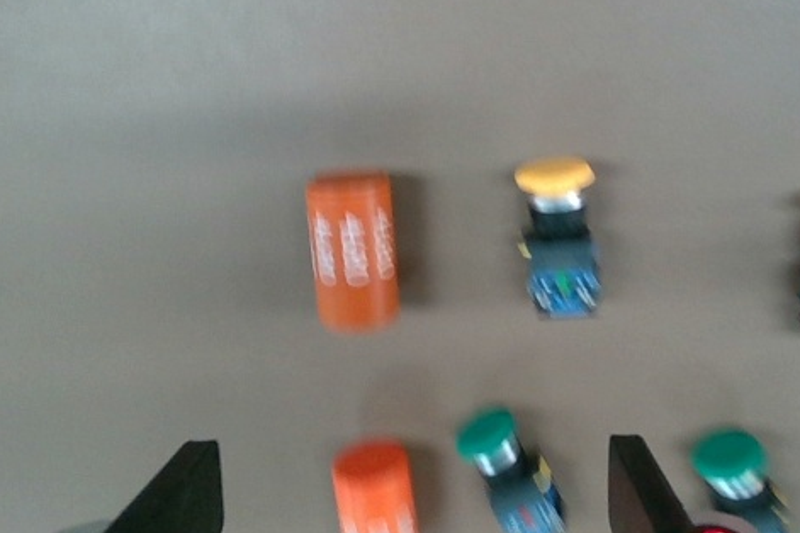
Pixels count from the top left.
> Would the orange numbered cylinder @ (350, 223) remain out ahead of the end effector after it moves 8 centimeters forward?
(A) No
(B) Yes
(B) Yes
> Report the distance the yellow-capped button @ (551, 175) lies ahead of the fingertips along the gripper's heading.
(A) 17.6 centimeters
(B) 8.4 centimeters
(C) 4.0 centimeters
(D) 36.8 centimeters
(A) 17.6 centimeters
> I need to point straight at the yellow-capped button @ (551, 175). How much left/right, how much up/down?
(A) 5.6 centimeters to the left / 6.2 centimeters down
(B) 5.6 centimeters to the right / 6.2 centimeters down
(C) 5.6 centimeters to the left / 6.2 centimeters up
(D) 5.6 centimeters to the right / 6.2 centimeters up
(D) 5.6 centimeters to the right / 6.2 centimeters up
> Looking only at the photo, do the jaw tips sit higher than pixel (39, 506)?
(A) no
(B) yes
(B) yes
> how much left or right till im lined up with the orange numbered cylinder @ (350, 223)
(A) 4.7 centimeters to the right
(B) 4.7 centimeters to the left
(B) 4.7 centimeters to the left
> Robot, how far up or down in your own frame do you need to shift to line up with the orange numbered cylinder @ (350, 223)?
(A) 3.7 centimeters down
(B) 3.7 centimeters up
(B) 3.7 centimeters up
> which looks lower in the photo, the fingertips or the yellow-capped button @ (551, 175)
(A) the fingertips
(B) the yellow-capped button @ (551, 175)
(A) the fingertips
